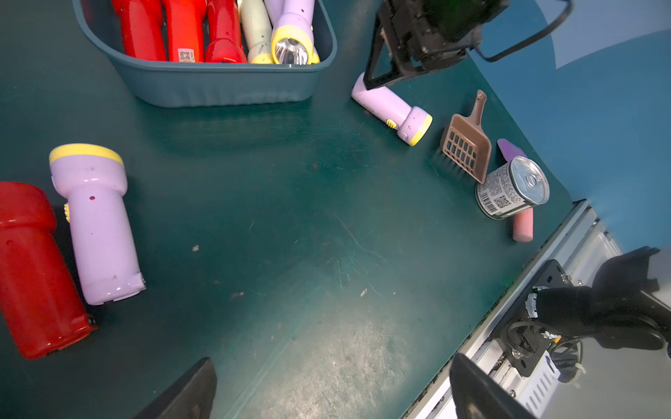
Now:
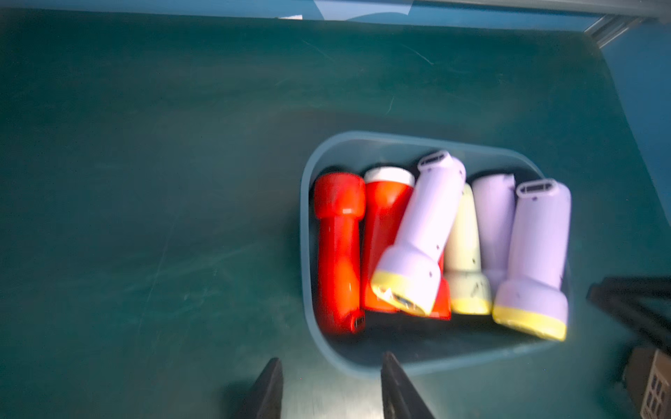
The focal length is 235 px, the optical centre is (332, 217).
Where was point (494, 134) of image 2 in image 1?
out of view
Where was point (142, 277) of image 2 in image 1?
out of view
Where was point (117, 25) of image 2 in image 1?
out of view
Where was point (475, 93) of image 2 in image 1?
out of view
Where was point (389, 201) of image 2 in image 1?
out of view
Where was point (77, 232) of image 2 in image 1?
out of view
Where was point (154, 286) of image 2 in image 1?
out of view
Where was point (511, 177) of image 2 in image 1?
out of view
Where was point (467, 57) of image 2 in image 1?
out of view
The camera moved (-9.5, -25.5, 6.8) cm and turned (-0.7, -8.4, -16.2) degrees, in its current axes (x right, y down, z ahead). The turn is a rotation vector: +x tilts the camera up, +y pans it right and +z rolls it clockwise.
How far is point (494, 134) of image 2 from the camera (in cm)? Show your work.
Match in image 1: out of view, so can't triangulate
Depth ≈ 30.6 cm
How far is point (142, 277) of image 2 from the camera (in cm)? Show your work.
Match in image 1: out of view, so can't triangulate
Depth ≈ 18.0 cm
